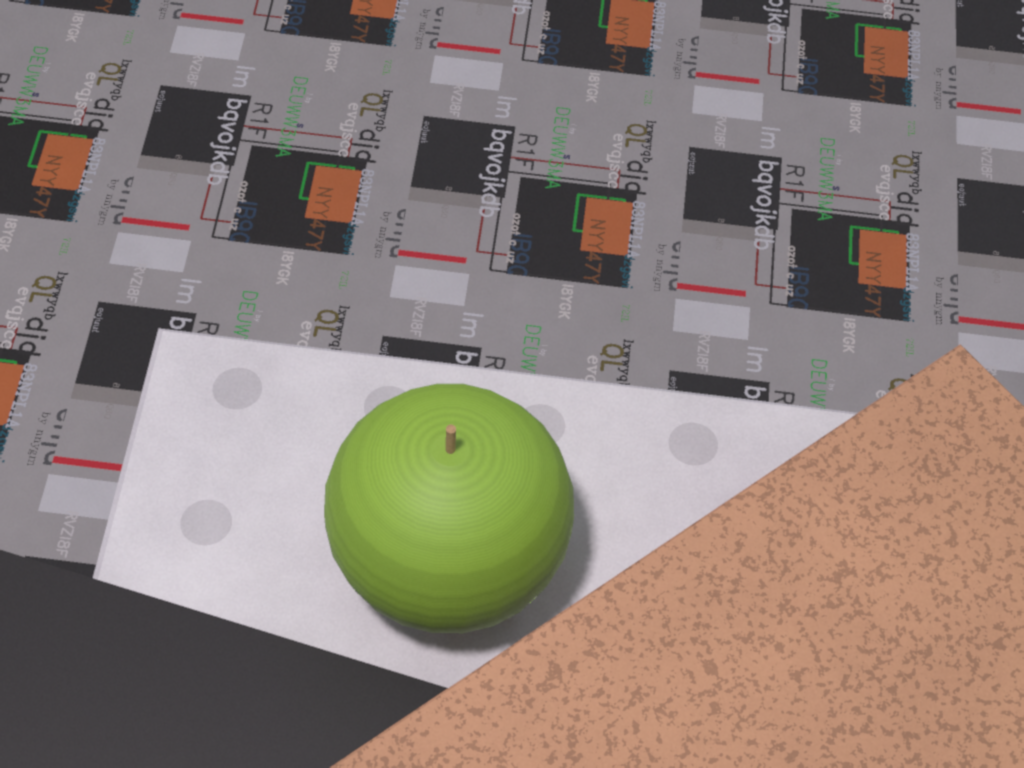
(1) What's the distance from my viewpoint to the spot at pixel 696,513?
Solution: 21.2 inches
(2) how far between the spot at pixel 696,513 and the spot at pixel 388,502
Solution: 4.2 inches
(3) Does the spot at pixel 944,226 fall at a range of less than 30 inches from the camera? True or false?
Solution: false
